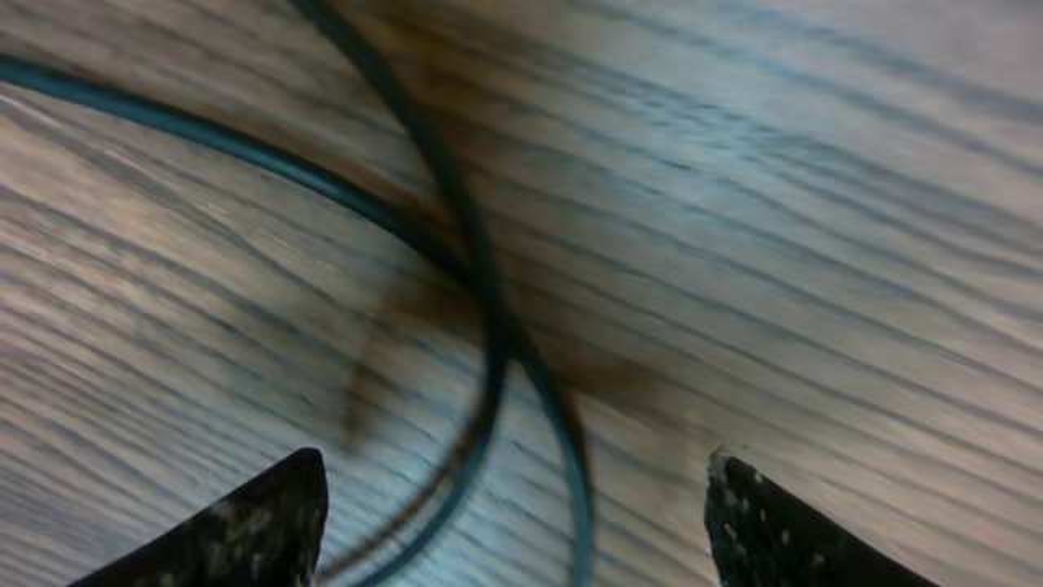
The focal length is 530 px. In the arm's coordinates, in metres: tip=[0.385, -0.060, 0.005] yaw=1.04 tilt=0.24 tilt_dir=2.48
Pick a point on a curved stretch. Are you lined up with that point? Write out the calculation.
Curved stretch: at (44, 80)
Going straight down, the gripper lands at: (516, 445)
Offset right in the image ≈ -0.081 m
Offset up in the image ≈ 0.069 m
Image right, in the arm's axes = (cos(yaw), sin(yaw)) = (cos(1.04), sin(1.04)) = (0.506, 0.862)
Image up, in the arm's axes = (-sin(yaw), cos(yaw)) = (-0.862, 0.506)
Move = offset right · image right + offset up · image up = -0.081 · (0.506, 0.862) + 0.069 · (-0.862, 0.506) = (-0.100, -0.035) m
Goal = tip + move = (0.385, -0.060) + (-0.100, -0.035) = (0.285, -0.095) m
Length of the move = √((-0.100)² + (-0.035)²) = 0.106 m
Lined up (within 0.02 m)? 0.106 ≥ 0.02, so no
